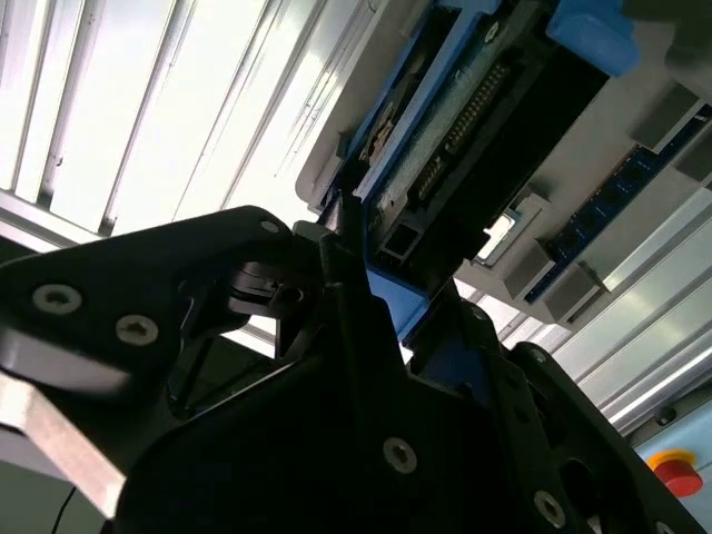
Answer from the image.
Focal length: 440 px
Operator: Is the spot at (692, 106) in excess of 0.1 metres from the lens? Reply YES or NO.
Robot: YES
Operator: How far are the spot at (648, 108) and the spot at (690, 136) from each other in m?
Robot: Roughly 0.028 metres in a straight line.
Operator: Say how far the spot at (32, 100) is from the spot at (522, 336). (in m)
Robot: My estimate is 0.353 metres.
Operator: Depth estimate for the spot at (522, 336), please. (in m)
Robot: Looks like 0.330 metres.
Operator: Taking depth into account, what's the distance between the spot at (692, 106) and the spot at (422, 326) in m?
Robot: I'd say 0.194 metres.
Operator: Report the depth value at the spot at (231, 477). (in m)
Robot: Its depth is about 0.059 metres.
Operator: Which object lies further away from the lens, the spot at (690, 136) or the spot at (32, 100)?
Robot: The spot at (32, 100) is more distant.
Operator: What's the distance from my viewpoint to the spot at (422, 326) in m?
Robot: It's roughly 0.128 metres from the lens.
